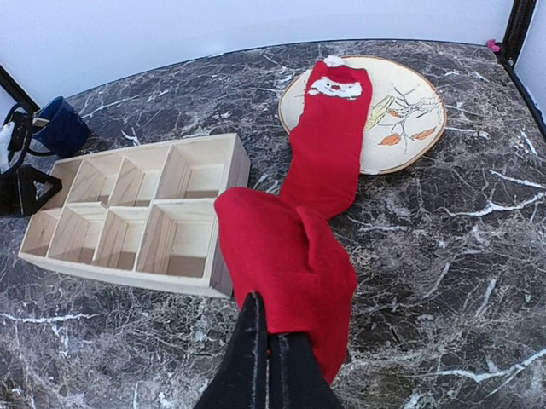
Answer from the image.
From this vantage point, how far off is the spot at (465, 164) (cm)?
Around 27.6 cm.
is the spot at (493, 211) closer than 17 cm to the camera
No.
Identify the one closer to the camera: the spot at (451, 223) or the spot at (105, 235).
The spot at (451, 223).
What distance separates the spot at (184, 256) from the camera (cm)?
Around 30.1 cm.
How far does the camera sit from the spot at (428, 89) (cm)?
Around 30.9 cm.
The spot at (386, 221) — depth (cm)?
Around 27.0 cm.
